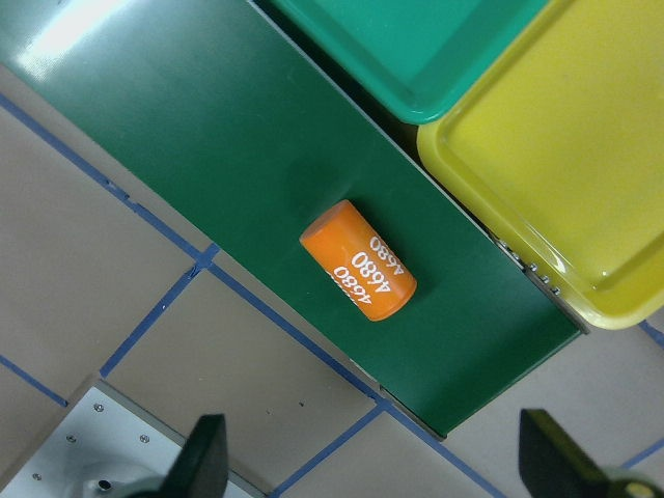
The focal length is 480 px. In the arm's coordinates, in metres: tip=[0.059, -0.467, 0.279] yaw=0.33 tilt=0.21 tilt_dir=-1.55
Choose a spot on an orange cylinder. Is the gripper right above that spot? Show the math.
Orange cylinder: pixel (344, 244)
Where the gripper would land: (367, 252)
Error right in the picture ≈ -0.015 m
Error up in the picture ≈ 0.006 m
Picture right, in the arm's axes = (cos(yaw), sin(yaw)) = (cos(0.33), sin(0.33)) = (0.946, 0.324)
Picture up, in the arm's axes = (-sin(yaw), cos(yaw)) = (-0.324, 0.946)
Move = error right × picture right + error up × picture up = -0.015 × (0.946, 0.324) + 0.006 × (-0.324, 0.946) = (-0.016, 0.001) m
New position = tip + move = (0.059, -0.467) + (-0.016, 0.001) = (0.043, -0.466) m
Distance to move = √((-0.016)² + 0.001²) = 0.016 m
Lined up (within 0.02 m)? 0.016 < 0.02, so yes
